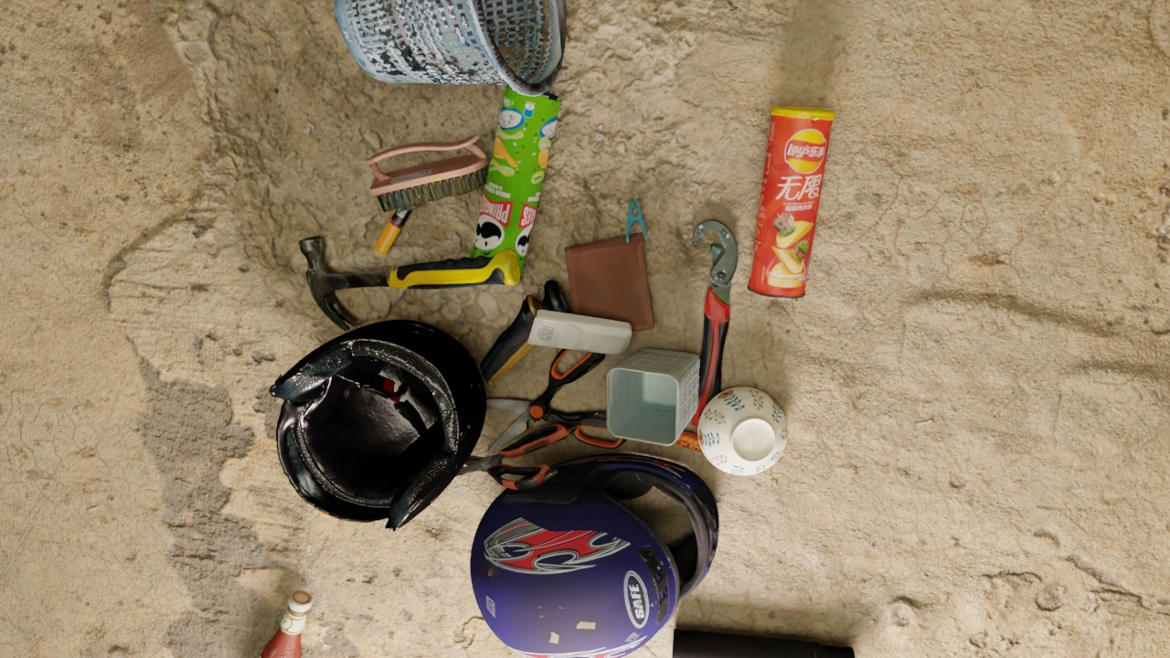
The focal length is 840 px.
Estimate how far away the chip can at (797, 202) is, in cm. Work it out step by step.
Edges: (804, 108), (778, 296)
True size across the line of sight ≈ 22.0 cm
Size in pixels = √((804 - 778)² + (296 - 108)²) = 190 px
Depth = focal length · true size / size in pixels = 840 · 22.0 / 190 = 97.3 cm
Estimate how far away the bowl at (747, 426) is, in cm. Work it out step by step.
Edges: (697, 431), (786, 431)
True size across the line of sight ≈ 11.2 cm
Size in pixels = 786 - 697 = 89 px
Depth = focal length · true size / size in pixels = 840 · 11.2 / 89 = 105.7 cm
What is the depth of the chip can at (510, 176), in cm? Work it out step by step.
Edges: (531, 96), (498, 254)
True size across the line of sight ≈ 19.6 cm
Size in pixels = √((531 - 498)² + (254 - 96)²) = 161 px
Depth = focal length · true size / size in pixels = 840 · 19.6 / 161 = 102.3 cm
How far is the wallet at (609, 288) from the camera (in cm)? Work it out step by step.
Edges: (622, 236), (634, 331)
True size across the line of sight ≈ 12.0 cm
Size in pixels = √((634 - 622)² + (331 - 236)²) = 96 px
Depth = focal length · true size / size in pixels = 840 · 12.0 / 96 = 105.0 cm
